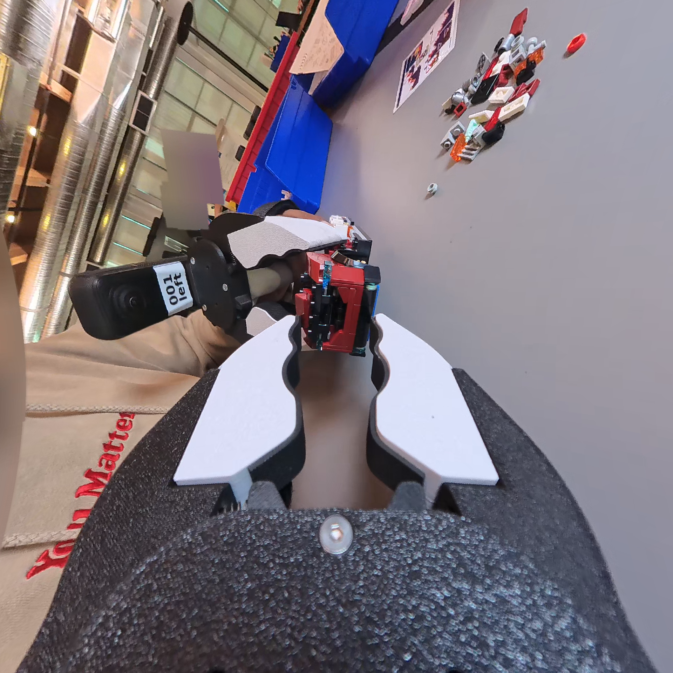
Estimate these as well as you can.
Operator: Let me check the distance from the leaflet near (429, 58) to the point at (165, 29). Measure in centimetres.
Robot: 716.1 cm
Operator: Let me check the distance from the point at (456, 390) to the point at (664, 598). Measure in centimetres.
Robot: 7.8 cm
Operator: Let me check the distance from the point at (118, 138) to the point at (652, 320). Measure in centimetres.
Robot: 697.7 cm
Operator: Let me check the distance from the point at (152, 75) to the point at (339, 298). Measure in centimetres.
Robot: 740.3 cm
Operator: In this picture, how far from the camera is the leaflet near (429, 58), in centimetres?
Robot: 31.4 cm
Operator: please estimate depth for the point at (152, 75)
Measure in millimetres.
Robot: 4971 mm
